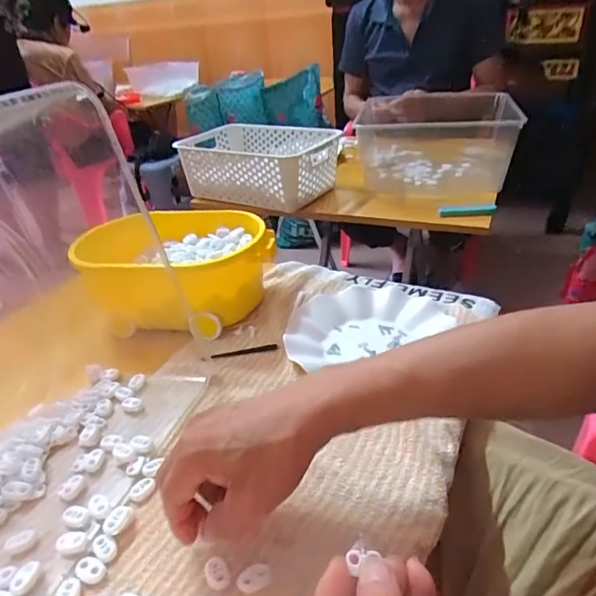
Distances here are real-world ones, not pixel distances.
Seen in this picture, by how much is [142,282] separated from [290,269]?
0.776ft

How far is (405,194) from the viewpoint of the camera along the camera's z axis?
3.286 feet

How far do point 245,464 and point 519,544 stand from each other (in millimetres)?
256

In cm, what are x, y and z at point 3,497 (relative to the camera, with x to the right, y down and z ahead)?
(-23.8, 16.1, 38.7)

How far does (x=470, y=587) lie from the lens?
0.39m

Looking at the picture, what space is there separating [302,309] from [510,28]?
1831mm

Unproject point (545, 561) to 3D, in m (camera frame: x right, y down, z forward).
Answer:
(0.196, 0.210, 0.381)

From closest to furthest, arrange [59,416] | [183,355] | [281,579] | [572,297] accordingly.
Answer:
[281,579]
[59,416]
[183,355]
[572,297]

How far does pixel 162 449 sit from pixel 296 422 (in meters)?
0.18

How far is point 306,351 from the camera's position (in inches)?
20.31

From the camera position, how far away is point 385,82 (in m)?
1.73

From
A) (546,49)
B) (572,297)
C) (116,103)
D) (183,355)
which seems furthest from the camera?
(116,103)

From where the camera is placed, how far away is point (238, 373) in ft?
1.68

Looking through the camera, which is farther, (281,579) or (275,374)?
(275,374)

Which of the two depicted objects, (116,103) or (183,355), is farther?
(116,103)

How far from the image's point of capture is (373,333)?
0.55 metres

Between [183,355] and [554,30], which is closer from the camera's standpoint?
[183,355]

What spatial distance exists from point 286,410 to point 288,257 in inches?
65.26

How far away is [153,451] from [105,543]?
0.282ft

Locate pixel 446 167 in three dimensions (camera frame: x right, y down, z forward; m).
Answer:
(0.328, -0.287, 1.058)

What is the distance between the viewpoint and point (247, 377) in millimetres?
507

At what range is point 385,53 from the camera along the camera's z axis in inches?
61.93

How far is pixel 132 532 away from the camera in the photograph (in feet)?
1.21
